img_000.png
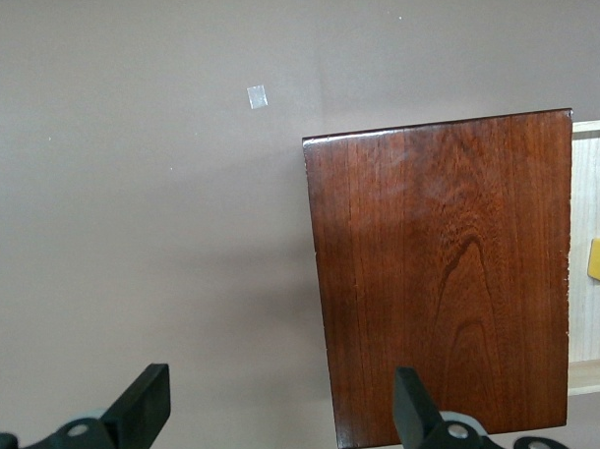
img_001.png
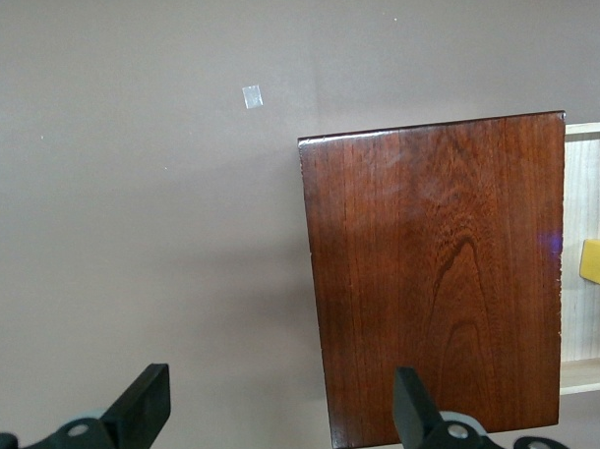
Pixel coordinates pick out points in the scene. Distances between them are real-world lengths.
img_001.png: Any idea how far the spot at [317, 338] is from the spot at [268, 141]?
31.9 cm

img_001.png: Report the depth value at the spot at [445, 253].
37.8 cm

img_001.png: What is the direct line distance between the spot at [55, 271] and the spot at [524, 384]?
65.8 cm

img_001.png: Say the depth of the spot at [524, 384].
40.5 cm

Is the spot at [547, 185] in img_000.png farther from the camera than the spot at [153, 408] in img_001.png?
yes

